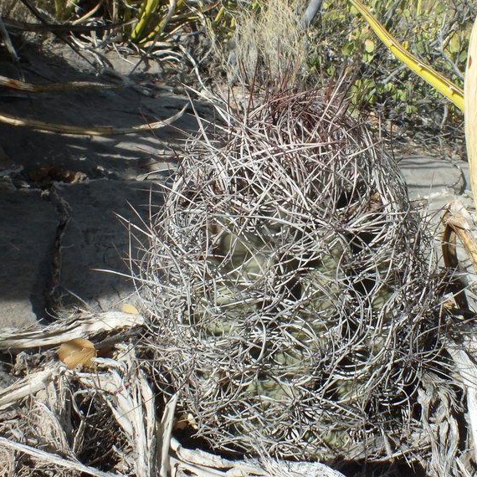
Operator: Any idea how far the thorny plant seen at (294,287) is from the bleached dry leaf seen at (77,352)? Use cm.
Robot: around 14.6 centimeters
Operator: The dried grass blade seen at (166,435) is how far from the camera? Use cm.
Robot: around 45.8 centimeters
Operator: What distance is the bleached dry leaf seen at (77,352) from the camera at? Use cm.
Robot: around 49.2 centimeters
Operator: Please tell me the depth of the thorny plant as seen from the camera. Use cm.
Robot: around 43.4 centimeters
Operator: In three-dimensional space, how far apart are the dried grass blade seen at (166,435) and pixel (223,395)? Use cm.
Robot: around 4.2 centimeters
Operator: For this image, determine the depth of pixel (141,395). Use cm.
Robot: around 47.1 centimeters
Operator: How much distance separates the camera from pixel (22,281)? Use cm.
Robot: around 54.8 centimeters
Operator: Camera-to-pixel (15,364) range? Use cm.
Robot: around 49.6 centimeters
